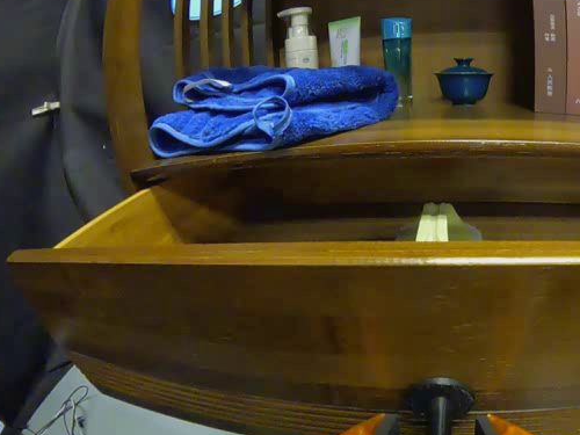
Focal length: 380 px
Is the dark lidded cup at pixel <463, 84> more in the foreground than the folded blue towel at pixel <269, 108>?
nope

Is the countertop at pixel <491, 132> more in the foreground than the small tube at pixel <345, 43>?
yep

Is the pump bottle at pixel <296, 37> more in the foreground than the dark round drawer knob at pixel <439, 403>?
nope

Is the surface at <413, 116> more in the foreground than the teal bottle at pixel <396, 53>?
yep

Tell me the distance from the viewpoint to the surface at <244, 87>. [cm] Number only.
31.3

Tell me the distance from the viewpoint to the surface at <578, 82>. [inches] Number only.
11.6

